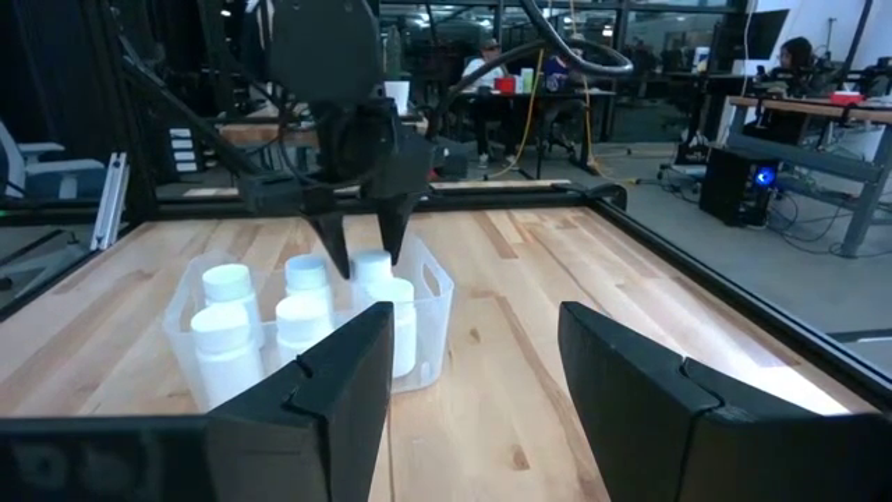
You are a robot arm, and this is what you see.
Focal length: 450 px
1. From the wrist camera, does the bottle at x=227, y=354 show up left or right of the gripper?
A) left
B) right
A
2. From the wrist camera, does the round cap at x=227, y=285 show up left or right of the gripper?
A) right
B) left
B
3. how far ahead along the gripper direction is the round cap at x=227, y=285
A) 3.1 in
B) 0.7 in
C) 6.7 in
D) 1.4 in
C
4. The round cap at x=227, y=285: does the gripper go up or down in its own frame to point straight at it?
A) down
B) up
A
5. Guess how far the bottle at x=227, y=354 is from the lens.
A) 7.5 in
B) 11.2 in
B
